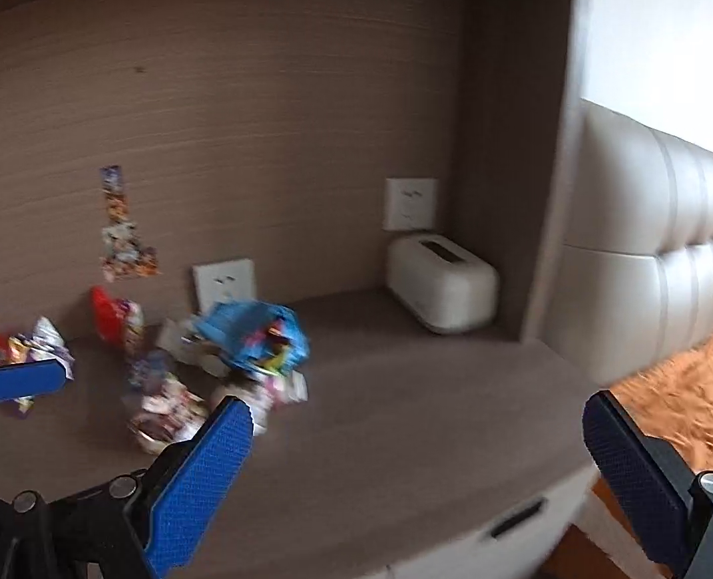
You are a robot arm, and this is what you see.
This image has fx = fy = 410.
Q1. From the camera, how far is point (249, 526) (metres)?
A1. 0.292 meters

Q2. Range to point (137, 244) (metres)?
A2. 0.507 meters

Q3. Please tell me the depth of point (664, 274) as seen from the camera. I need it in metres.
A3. 0.708 meters

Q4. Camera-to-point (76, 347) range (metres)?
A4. 0.501 meters

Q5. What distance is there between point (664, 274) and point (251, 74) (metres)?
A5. 0.877 meters

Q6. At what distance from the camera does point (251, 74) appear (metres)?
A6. 0.467 meters

